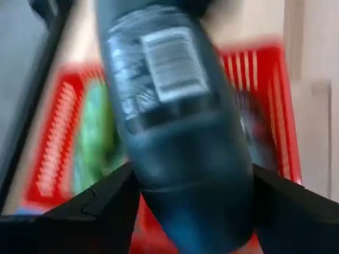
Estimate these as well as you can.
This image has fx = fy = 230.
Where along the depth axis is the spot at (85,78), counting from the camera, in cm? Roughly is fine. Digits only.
25
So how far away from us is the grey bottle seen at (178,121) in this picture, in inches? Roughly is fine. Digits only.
3
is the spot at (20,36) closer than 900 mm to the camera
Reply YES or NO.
NO
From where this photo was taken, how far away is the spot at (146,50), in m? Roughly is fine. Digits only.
0.08
